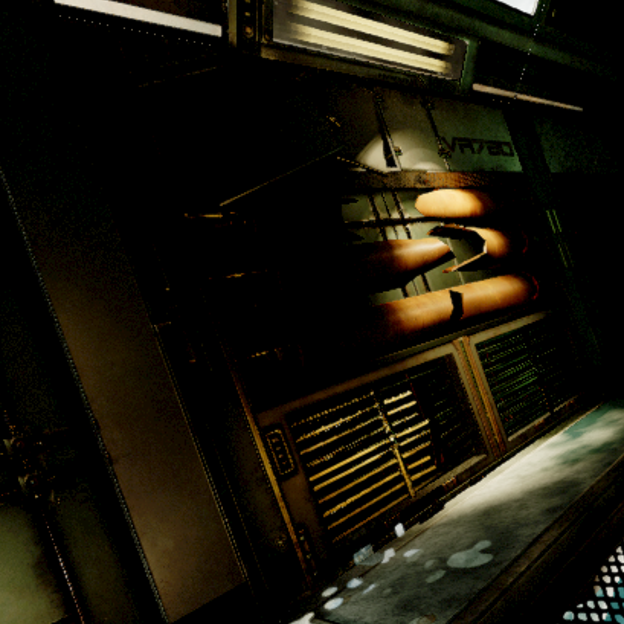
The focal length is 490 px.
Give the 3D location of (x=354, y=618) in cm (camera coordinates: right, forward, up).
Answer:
(16, 170, -117)

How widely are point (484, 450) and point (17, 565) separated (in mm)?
2449

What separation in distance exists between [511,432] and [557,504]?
116 centimetres

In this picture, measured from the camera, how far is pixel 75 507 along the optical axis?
175 cm

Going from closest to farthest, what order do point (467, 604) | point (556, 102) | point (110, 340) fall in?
1. point (467, 604)
2. point (110, 340)
3. point (556, 102)

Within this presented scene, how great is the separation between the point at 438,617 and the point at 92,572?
120cm

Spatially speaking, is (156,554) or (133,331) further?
(133,331)

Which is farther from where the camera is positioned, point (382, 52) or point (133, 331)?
point (382, 52)

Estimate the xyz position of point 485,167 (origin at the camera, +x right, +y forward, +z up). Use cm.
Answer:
(140, 391, 113)

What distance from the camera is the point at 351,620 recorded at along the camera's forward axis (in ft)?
5.58

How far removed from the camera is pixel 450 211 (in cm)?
348

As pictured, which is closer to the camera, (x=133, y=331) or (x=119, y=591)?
(x=119, y=591)

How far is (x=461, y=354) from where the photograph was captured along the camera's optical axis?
10.1 feet

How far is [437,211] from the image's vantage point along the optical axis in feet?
11.1

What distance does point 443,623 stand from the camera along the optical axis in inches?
56.4

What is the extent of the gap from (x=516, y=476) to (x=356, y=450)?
96cm

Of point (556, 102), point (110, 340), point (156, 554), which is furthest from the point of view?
point (556, 102)

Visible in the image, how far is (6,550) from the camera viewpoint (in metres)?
1.63

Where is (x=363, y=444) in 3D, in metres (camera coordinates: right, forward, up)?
(0.30, 2.65, -0.75)

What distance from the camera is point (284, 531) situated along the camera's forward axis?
210 cm

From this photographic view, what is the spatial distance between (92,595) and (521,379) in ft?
9.48

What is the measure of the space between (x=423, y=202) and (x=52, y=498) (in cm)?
265

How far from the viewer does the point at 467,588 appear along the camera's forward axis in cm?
159
